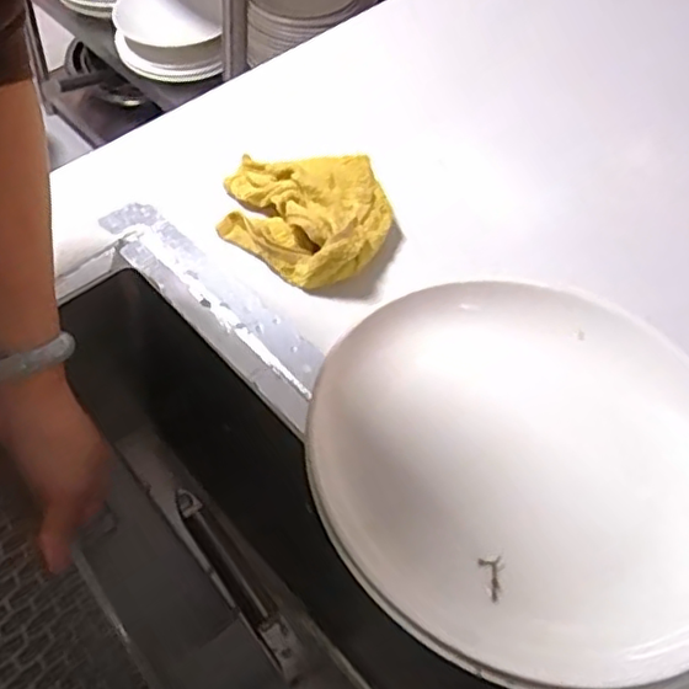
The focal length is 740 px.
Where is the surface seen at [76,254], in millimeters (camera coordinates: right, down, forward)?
(-197, -66, 509)

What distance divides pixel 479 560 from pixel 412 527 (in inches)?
1.40

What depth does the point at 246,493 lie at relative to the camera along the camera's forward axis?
554mm

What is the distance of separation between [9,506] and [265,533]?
0.682 feet

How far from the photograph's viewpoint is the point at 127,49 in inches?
52.18

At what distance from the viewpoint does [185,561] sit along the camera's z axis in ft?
1.801

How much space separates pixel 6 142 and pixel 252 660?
38.8 cm

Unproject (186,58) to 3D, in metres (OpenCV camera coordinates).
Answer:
(-0.298, -0.533, 1.316)

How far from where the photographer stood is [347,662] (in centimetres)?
57.1

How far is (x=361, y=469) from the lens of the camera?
39.8cm

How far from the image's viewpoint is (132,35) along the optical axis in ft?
4.316

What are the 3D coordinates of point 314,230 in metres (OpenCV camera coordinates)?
(-0.023, -0.075, 0.484)

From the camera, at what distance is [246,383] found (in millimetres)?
464

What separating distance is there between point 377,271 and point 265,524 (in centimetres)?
20.6

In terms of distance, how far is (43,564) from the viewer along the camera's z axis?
0.430 m

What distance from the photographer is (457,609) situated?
0.364m
